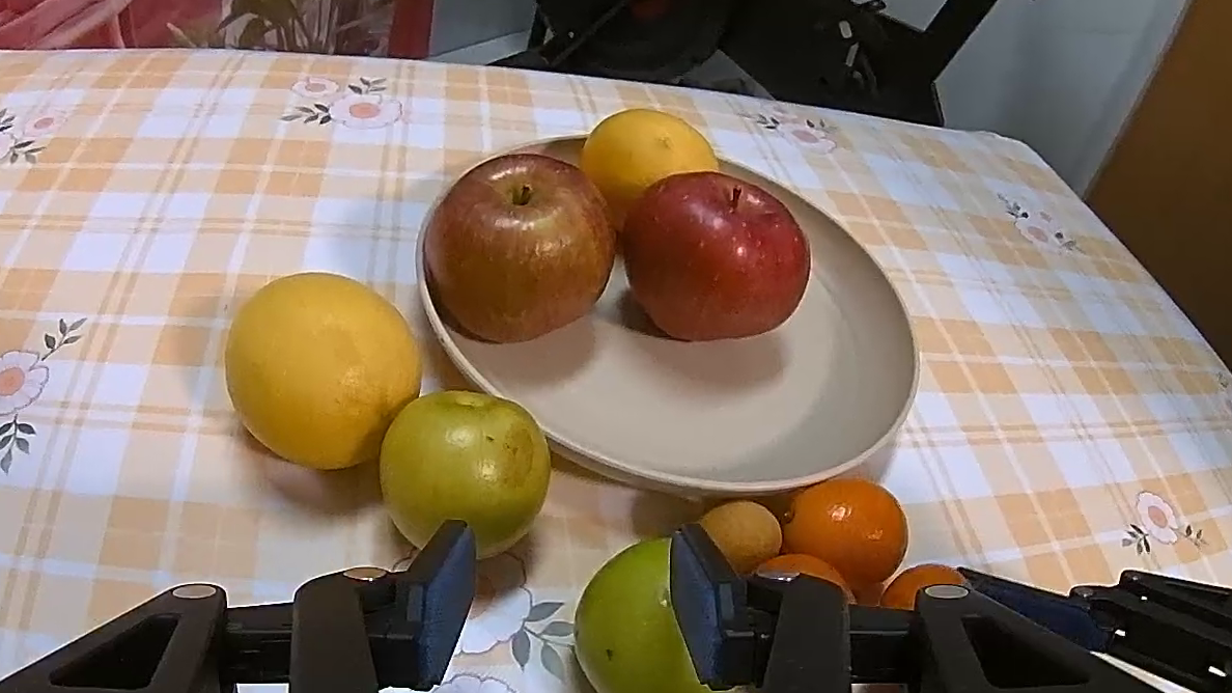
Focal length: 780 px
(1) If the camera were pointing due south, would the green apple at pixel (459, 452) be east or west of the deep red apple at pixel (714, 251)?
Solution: east
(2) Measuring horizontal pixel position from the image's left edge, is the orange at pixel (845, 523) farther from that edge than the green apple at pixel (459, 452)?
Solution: yes
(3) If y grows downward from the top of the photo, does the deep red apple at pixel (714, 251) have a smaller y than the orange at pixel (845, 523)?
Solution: yes
